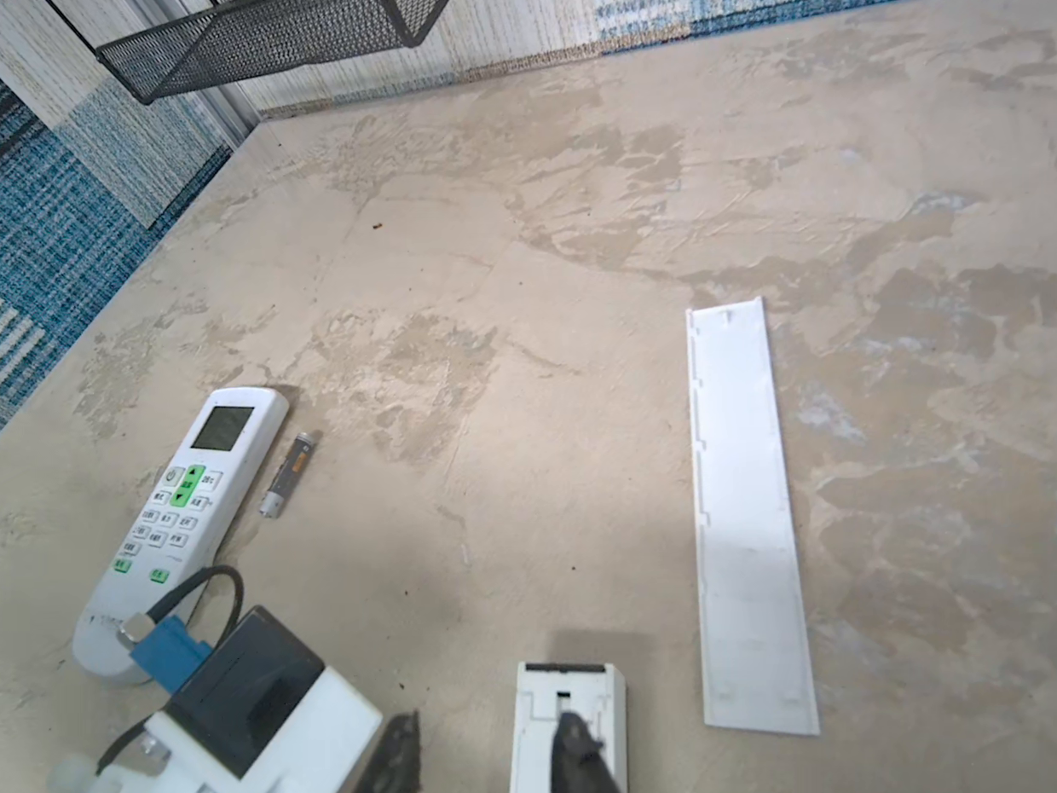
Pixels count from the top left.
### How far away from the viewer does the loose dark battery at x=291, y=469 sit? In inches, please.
11.4 inches.

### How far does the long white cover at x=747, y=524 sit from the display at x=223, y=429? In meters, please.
0.262 meters.

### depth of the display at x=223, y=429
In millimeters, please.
314 millimeters.

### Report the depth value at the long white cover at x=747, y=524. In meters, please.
0.191 meters.

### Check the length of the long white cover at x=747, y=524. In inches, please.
5.9 inches.

